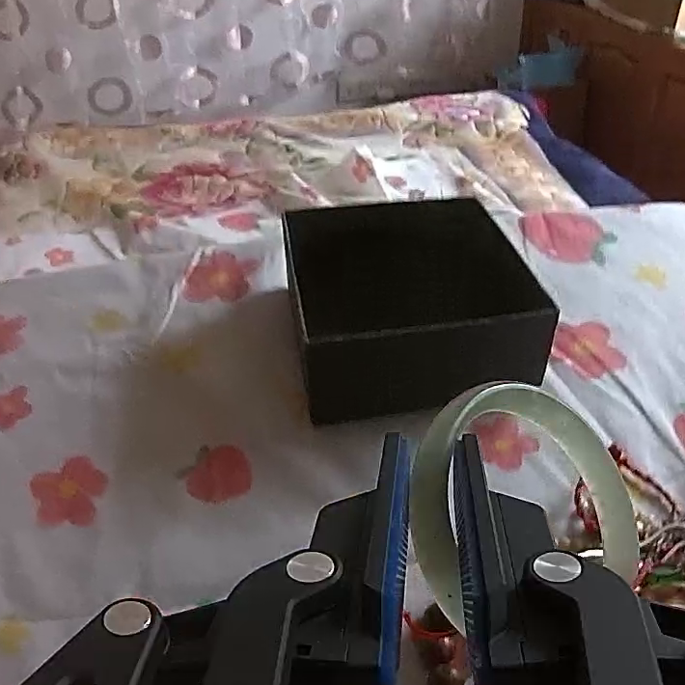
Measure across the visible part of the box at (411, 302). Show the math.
Real size ≈ 15.0 cm
Endpoints: (294, 319), (539, 284)
Size in pixels = sqrt((539 - 294)^2 + (319 - 284)^2) = 247 px
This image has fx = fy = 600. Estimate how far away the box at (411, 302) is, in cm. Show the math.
Distance from the camera = focal length * real size / size in pixels = 600 * 15.0 / 247 = 36.4 cm
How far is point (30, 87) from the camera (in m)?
1.597
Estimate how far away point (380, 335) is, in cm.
26.9
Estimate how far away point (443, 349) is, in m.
0.284
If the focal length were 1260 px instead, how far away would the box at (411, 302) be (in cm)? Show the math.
Distance from the camera = focal length * real size / size in pixels = 1260 * 15.0 / 247 = 76.5 cm
